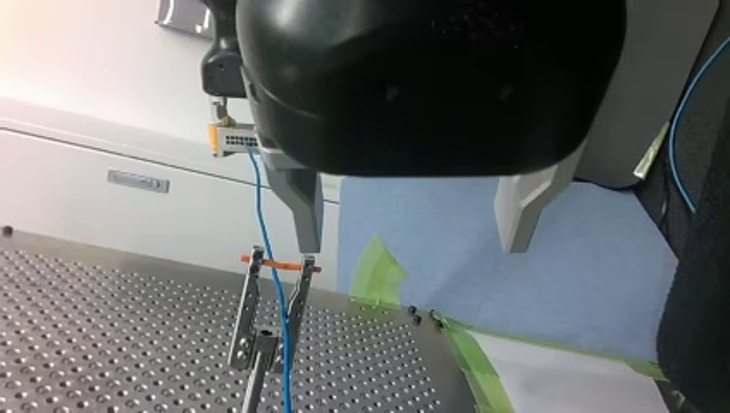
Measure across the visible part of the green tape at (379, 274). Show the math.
Physical span: about 6.9 cm
Edges: (359, 265), (404, 279)
Apparent span = sqrt((404 - 359)^2 + (279 - 265)^2) = 47 px
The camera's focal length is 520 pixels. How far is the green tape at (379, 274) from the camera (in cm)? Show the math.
Distance = focal length * physical span / apparent span = 520 * 6.9 / 47 = 76.3 cm
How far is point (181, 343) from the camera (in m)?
0.475
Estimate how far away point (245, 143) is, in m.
0.429
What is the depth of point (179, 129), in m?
1.304
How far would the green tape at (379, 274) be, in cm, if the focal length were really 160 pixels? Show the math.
Distance = focal length * physical span / apparent span = 160 * 6.9 / 47 = 23.5 cm
